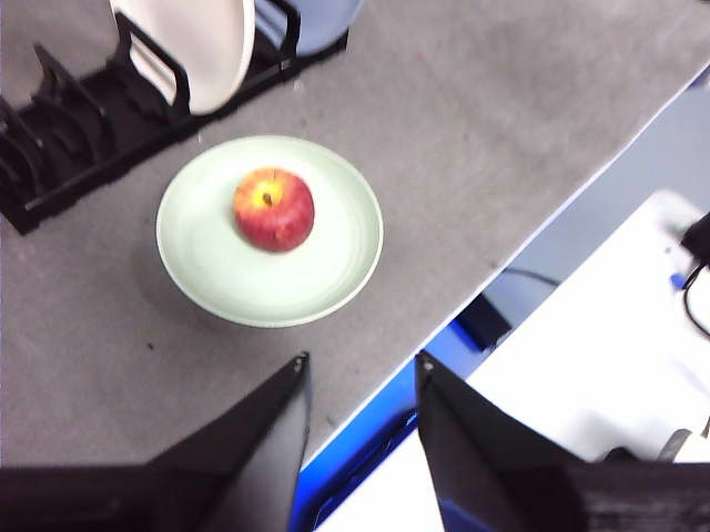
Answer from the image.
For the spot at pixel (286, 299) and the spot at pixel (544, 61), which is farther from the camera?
spot at pixel (544, 61)

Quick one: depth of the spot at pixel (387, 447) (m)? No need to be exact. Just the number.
0.42

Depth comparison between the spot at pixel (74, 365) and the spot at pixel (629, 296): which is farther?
spot at pixel (629, 296)

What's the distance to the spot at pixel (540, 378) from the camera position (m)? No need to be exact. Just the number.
0.45

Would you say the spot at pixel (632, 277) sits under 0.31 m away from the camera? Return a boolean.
False

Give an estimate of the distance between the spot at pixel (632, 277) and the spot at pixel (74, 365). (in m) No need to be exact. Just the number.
0.52

